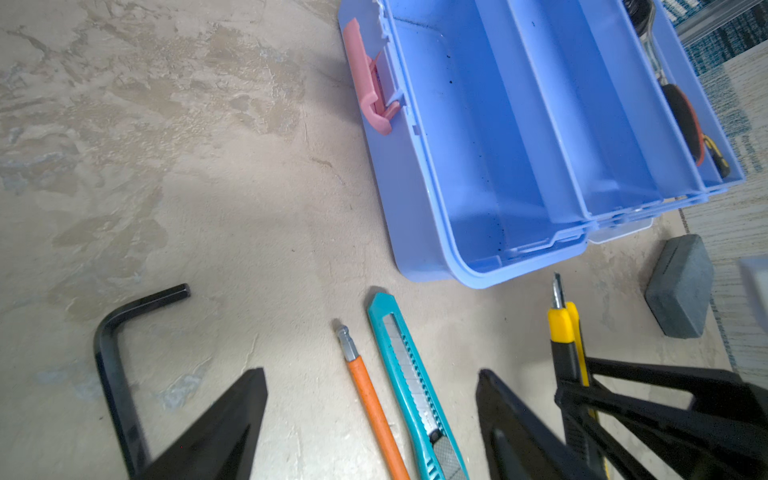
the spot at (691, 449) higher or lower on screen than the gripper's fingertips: Lower
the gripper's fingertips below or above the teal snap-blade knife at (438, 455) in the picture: Above
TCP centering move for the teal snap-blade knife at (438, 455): Right by 49 mm, then down by 121 mm
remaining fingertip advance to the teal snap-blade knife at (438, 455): 37 mm
